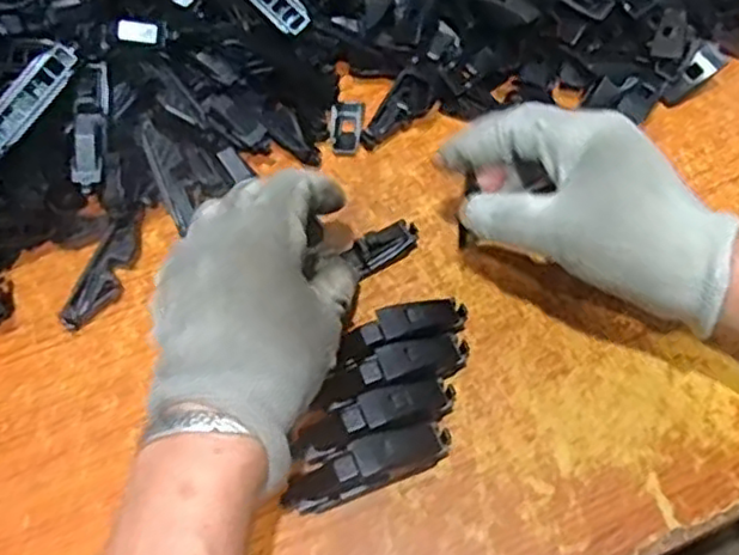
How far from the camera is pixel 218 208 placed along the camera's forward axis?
37.7cm

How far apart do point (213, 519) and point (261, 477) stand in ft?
0.086

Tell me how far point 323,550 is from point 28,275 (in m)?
0.231

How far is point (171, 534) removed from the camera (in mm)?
282

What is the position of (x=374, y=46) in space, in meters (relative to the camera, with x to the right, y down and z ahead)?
(0.003, -0.143, 0.478)

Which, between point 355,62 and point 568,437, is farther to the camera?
point 355,62

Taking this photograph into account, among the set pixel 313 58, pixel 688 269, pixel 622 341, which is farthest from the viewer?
pixel 313 58

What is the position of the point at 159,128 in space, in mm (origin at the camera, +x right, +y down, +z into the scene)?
(-121, -86, 447)

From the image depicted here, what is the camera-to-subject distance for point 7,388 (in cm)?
40.6

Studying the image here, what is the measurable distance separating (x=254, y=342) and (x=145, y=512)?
0.077 m

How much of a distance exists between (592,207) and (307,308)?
0.134 m

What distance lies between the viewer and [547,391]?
387mm

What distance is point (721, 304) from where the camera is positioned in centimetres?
32.5

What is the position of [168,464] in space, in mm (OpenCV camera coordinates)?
(-79, 73, 303)

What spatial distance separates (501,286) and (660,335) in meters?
0.085

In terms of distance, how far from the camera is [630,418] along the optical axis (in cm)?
37.8

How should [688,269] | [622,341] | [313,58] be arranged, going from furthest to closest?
[313,58], [622,341], [688,269]

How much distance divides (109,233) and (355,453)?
0.192 m

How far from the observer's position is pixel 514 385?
391 mm

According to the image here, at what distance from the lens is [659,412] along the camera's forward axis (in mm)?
378

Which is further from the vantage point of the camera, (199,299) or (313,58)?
(313,58)

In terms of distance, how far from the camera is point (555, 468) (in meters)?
0.367
